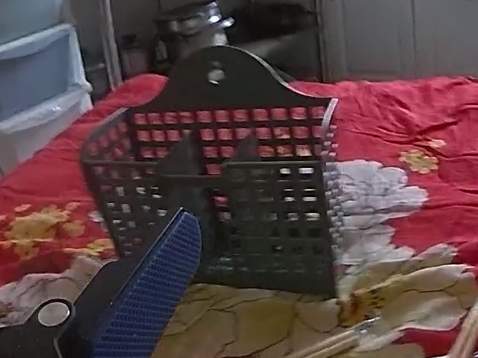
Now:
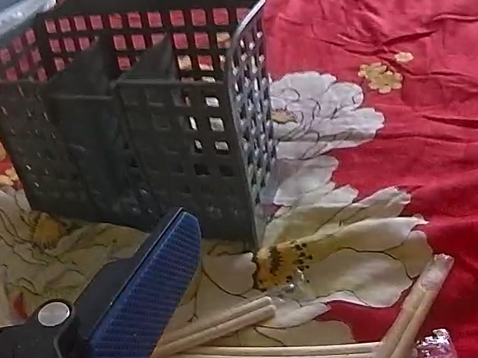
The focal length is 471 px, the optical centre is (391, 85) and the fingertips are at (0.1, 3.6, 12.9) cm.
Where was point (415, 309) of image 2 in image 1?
[471, 328]
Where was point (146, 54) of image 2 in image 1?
[241, 143]
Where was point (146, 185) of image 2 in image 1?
[242, 249]
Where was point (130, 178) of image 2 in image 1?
[230, 243]
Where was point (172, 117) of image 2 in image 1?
[274, 191]
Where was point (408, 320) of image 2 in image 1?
[467, 337]
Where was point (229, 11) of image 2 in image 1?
[306, 109]
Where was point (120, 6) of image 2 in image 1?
[206, 104]
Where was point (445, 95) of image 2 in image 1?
[476, 171]
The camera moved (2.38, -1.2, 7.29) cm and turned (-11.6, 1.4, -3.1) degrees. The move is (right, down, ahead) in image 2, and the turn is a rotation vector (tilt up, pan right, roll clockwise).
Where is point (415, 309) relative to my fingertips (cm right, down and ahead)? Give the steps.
Same point in image 1: (471, 328)
Lens distortion: too large to triangulate
Estimated depth: about 20.6 cm
Right of the camera: about 1.1 cm
Down from the camera: about 10.7 cm
Offset = (right, down, depth) - fingertips = (1.1, 10.7, 20.6) - (0.1, 3.6, 12.9) = (1.0, 7.1, 7.7) cm
Is that point where the fingertips would close? no
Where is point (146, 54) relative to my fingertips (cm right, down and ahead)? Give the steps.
Same point in image 1: (241, 143)
Lens distortion: too large to triangulate
Estimated depth: about 22.8 cm
Right of the camera: about -13.2 cm
Down from the camera: about -1.7 cm
Offset = (right, down, depth) - fingertips = (-13.2, -1.7, 22.8) - (0.1, 3.6, 12.9) = (-13.3, -5.3, 9.9) cm
Is that point where the fingertips would close? no
